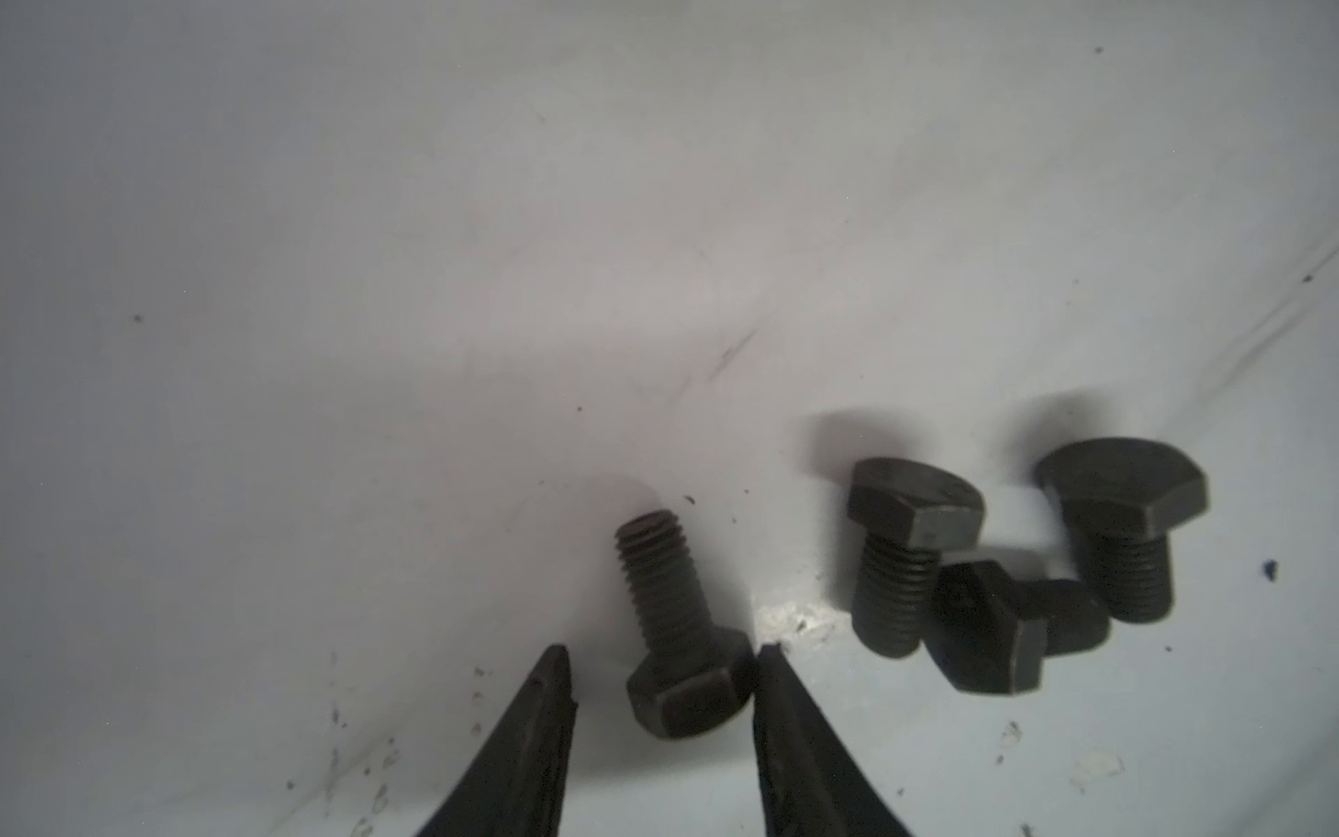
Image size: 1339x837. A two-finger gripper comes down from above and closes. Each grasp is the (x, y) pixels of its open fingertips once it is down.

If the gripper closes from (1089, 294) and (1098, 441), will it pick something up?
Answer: No

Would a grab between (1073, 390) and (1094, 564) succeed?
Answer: Yes

